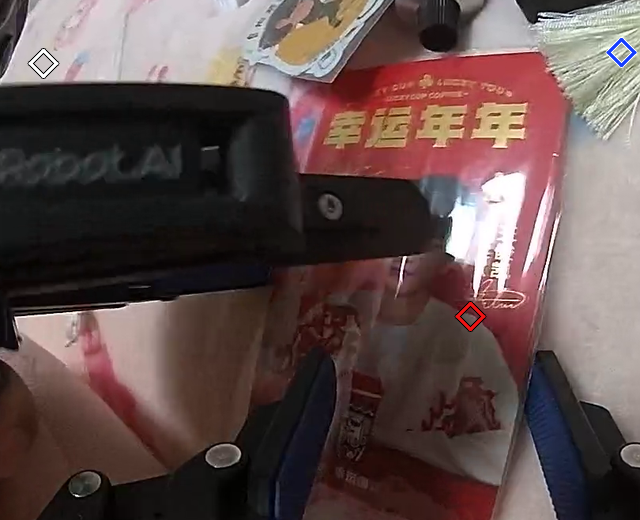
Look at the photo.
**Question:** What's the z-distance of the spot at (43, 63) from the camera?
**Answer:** approximately 412 mm

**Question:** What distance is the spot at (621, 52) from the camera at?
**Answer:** approximately 106 mm

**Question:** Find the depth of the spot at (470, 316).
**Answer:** approximately 119 mm

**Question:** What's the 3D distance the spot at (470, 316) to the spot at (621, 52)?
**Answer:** approximately 85 mm

